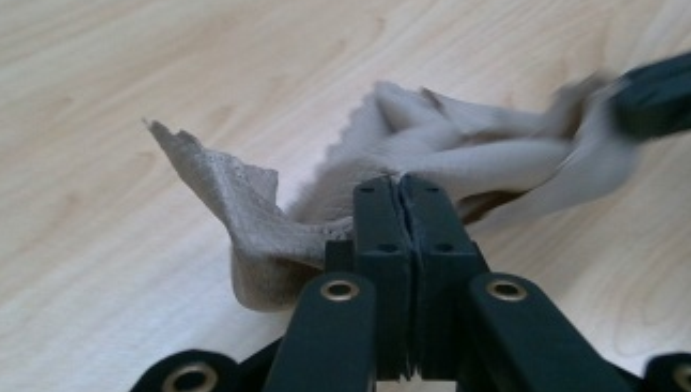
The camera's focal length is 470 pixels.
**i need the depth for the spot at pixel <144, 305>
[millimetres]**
Approx. 210 millimetres.

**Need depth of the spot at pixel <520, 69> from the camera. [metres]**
Approx. 0.285 metres.

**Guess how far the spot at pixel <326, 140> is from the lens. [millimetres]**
Approx. 256 millimetres.

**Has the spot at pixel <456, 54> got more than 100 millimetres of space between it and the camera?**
Yep.

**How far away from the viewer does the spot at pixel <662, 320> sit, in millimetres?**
Approx. 212 millimetres.

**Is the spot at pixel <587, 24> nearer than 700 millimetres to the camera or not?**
Yep.

